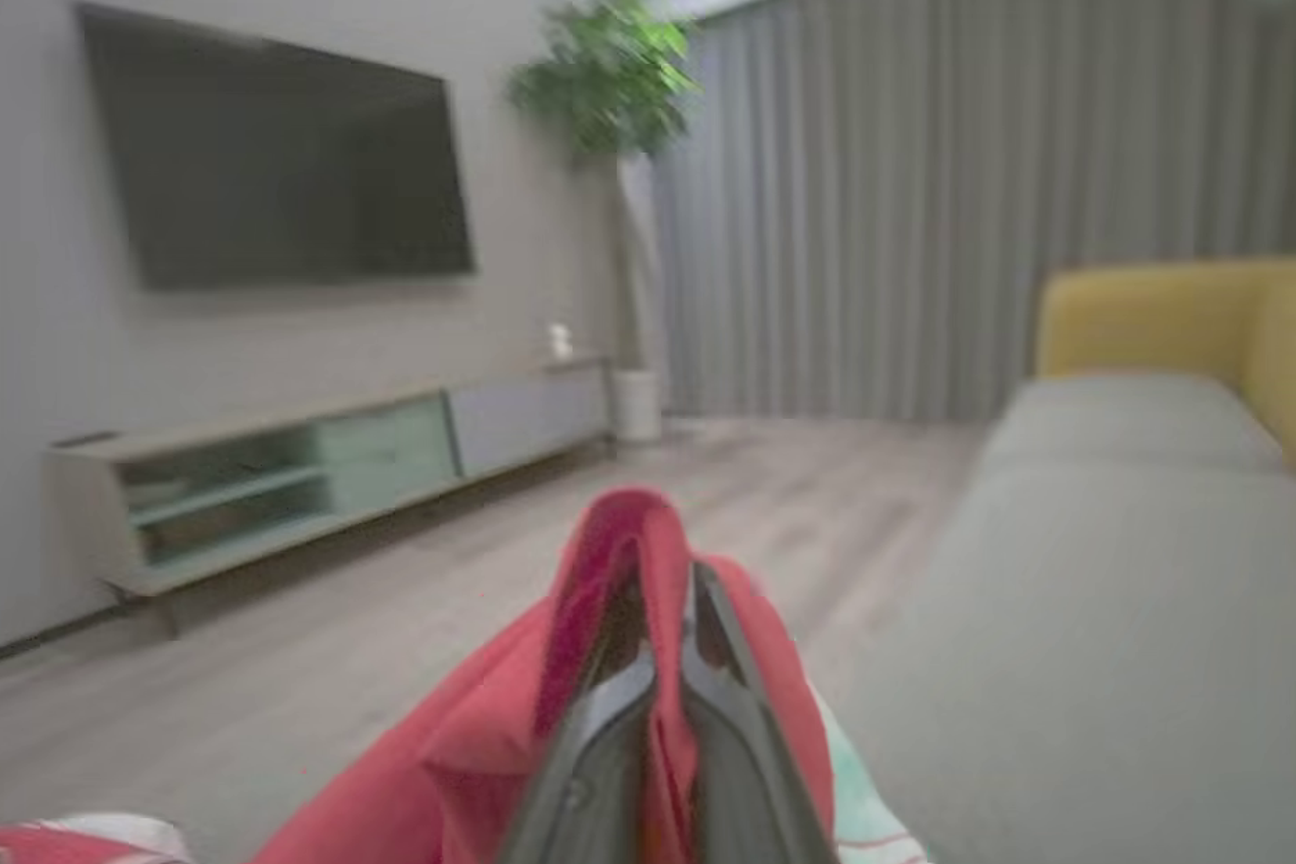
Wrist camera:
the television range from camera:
6.8 feet
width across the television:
2.4 feet
